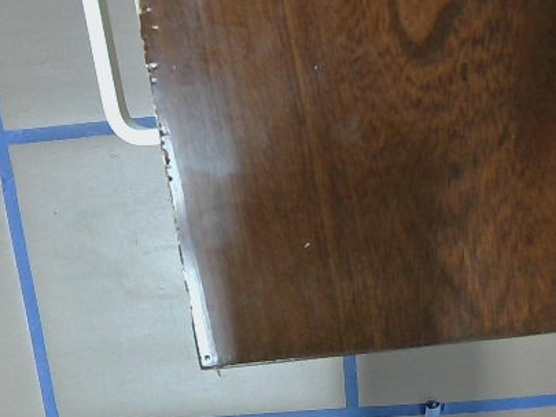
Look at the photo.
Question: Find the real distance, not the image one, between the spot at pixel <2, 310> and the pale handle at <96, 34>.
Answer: Just about 27.6cm.

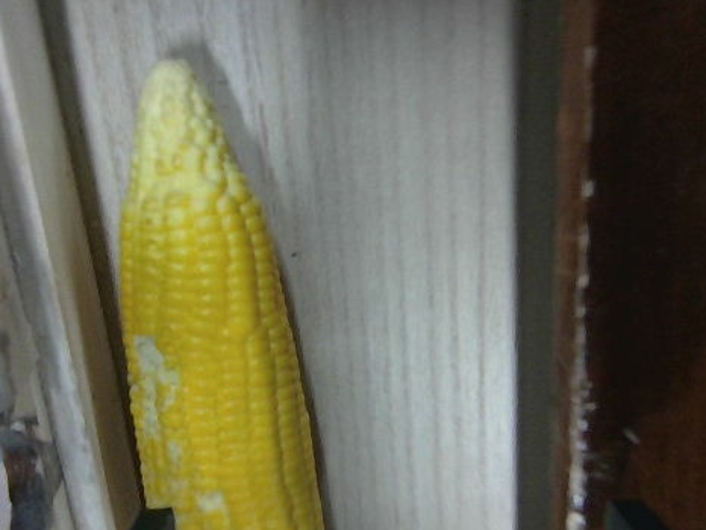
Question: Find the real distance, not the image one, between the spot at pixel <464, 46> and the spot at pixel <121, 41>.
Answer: Just about 10.0cm.

